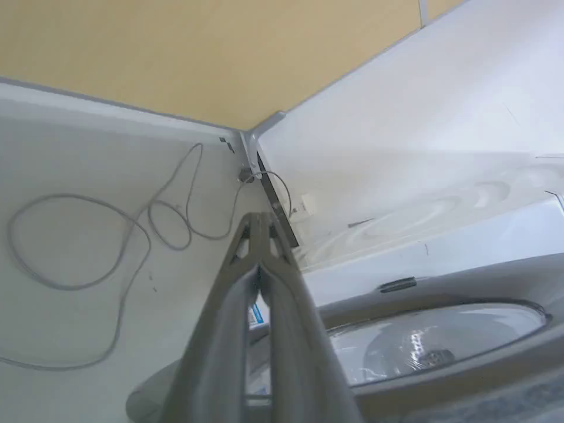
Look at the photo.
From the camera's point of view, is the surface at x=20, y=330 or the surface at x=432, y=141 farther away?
I think the surface at x=432, y=141.
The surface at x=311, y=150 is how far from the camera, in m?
The camera is 1.178 meters from the surface at x=311, y=150.
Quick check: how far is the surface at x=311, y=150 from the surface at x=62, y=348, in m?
Estimated: 0.995 meters.
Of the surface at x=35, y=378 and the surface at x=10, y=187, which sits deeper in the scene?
The farther one is the surface at x=10, y=187.
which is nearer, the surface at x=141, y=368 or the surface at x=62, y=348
Should be the surface at x=62, y=348.
